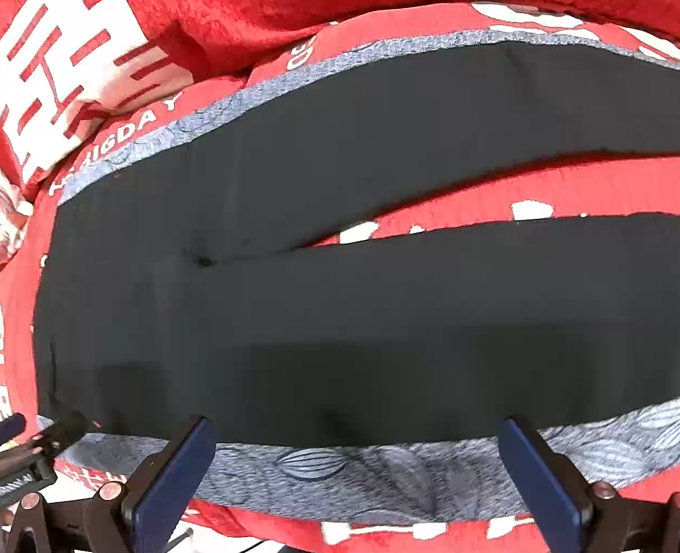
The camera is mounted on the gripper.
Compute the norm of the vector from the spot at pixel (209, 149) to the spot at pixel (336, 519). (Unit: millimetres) 295mm.
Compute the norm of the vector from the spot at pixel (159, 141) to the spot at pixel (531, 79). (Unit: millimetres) 348mm.
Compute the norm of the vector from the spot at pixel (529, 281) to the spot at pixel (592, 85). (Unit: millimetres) 192mm.
